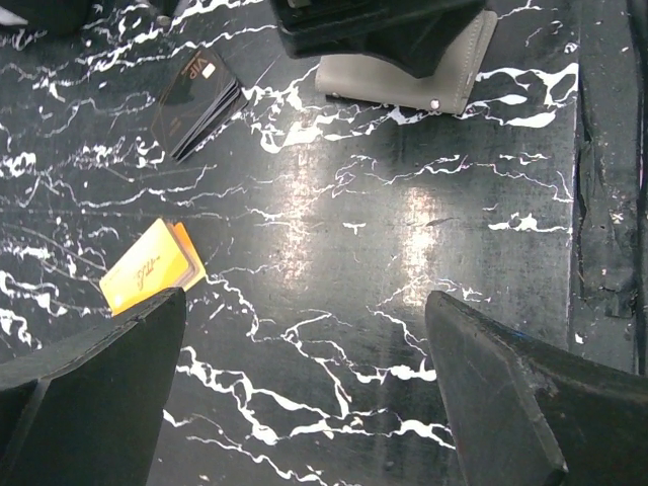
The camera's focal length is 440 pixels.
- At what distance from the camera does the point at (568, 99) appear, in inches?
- Approx. 10.4 inches.
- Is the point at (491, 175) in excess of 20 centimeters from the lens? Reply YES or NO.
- YES.
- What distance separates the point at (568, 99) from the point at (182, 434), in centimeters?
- Approx. 35.5 centimeters.
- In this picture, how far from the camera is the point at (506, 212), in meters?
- Approx. 0.268 meters.
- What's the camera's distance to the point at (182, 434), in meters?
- Approx. 0.336 meters.
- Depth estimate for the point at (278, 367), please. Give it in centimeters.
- Approx. 31.2 centimeters.
